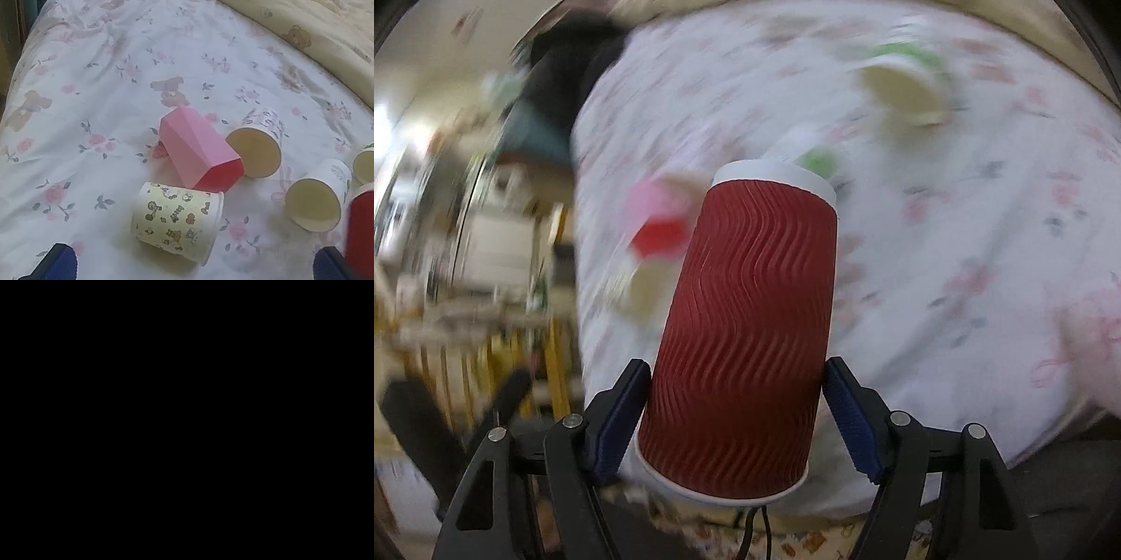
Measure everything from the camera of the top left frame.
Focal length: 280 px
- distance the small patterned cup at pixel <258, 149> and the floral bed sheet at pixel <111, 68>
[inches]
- roughly 9.6 inches
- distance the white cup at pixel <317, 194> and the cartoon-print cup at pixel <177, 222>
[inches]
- roughly 6.4 inches
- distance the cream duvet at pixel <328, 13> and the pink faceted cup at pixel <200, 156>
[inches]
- roughly 24.6 inches
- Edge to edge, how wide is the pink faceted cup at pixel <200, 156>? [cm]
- roughly 5.9 centimeters
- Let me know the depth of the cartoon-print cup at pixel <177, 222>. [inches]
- roughly 8.8 inches
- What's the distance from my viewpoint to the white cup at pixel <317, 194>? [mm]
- roughly 286 millimeters
